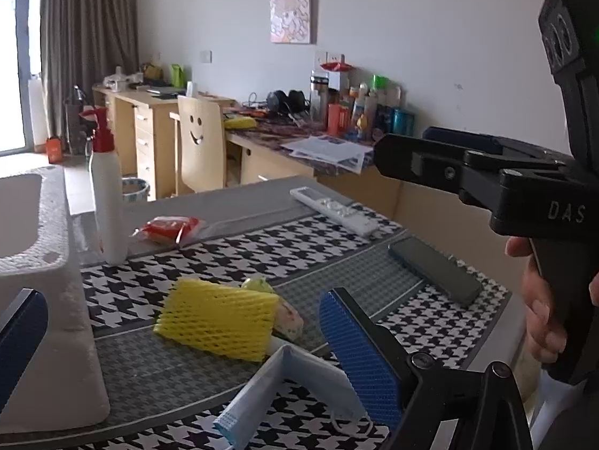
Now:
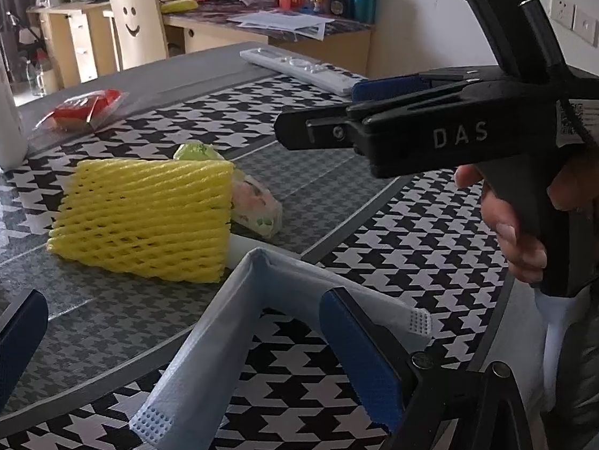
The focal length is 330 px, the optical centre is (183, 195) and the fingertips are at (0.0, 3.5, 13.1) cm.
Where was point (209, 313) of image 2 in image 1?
[258, 373]
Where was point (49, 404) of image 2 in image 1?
[154, 418]
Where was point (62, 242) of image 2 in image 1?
[165, 327]
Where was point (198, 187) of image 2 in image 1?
[257, 307]
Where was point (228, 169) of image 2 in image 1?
[276, 299]
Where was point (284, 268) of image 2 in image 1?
[301, 356]
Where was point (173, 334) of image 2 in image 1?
[232, 387]
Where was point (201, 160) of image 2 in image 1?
[260, 291]
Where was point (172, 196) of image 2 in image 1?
[240, 310]
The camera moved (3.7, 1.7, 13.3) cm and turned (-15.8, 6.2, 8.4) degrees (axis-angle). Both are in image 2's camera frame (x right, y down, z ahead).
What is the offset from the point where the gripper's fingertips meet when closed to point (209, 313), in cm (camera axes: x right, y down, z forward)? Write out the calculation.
Match in image 1: (258, 373)
Lens distortion: too large to triangulate
Estimated depth ≈ 11.9 cm
Right of the camera ≈ 1.0 cm
Down from the camera ≈ 4.5 cm
Offset = (right, down, depth) - fingertips = (1.0, 4.5, 11.9) - (0.0, 3.5, 13.1) = (1.0, 1.0, -1.2) cm
Between the fingers? yes
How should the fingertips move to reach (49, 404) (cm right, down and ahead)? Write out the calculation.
Match in image 1: (154, 418)
Lens distortion: too large to triangulate
Estimated depth ≈ 12.4 cm
Right of the camera ≈ -6.4 cm
Down from the camera ≈ 9.9 cm
Offset = (right, down, depth) - fingertips = (-6.4, 9.9, 12.4) - (0.0, 3.5, 13.1) = (-6.4, 6.4, -0.7) cm
Between the fingers? no
